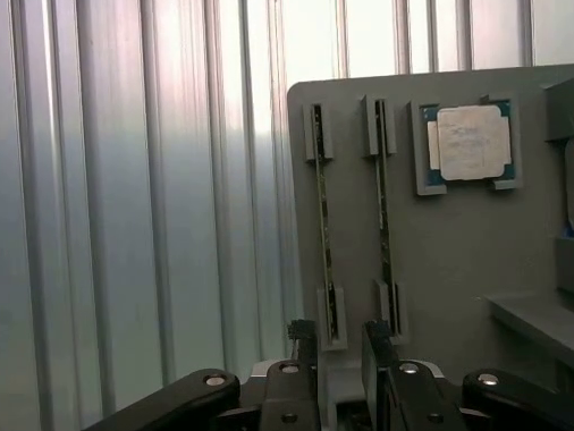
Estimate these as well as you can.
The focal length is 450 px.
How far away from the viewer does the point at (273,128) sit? The depth is 0.281 m.
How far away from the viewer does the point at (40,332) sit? The depth is 0.293 m.
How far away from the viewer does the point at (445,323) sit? The depth is 0.275 m.
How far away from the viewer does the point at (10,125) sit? The depth is 0.287 m.
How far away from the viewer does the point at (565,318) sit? The depth is 0.228 m.
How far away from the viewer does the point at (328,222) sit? The depth is 0.273 m.
